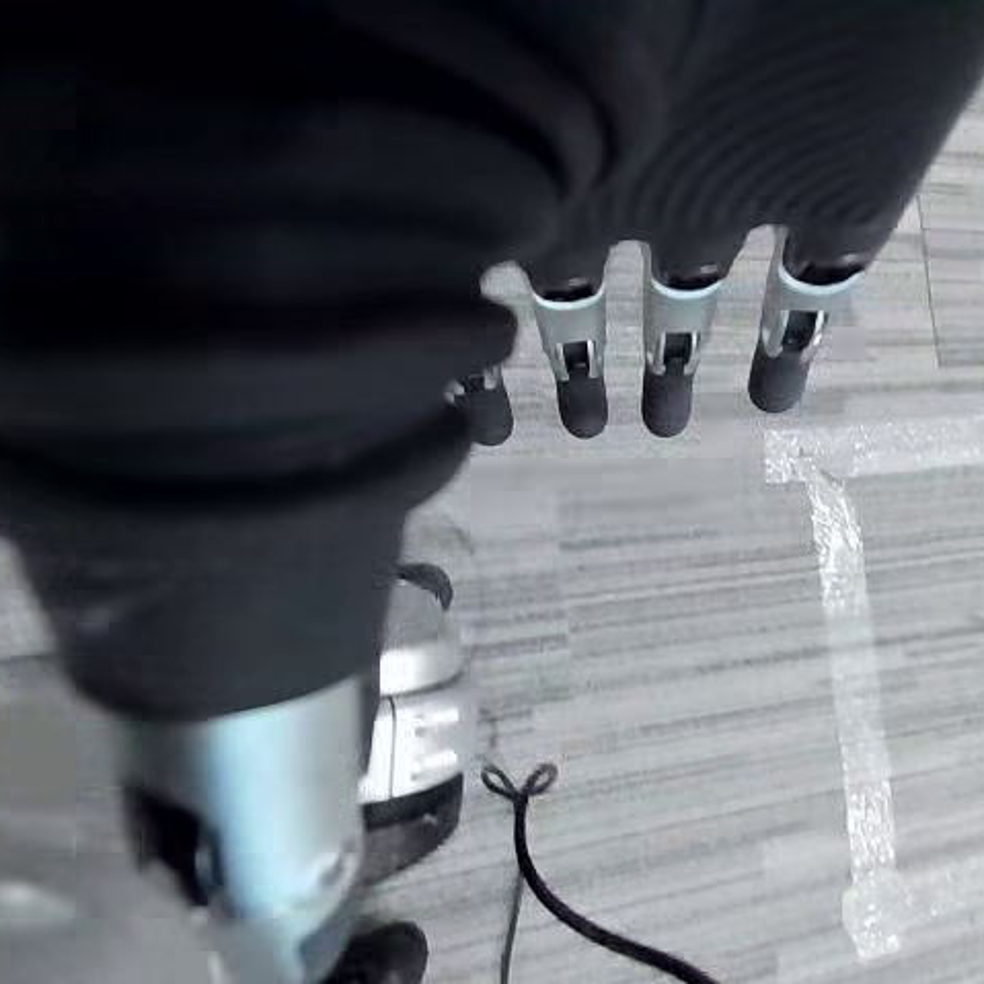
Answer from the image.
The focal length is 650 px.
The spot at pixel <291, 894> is 424 millimeters above the floor.
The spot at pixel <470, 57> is 543 millimeters above the floor.
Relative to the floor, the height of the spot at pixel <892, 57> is 542 millimeters.
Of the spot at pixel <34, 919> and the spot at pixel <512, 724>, the spot at pixel <512, 724> is lower.
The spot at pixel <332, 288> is 525 millimeters above the floor.
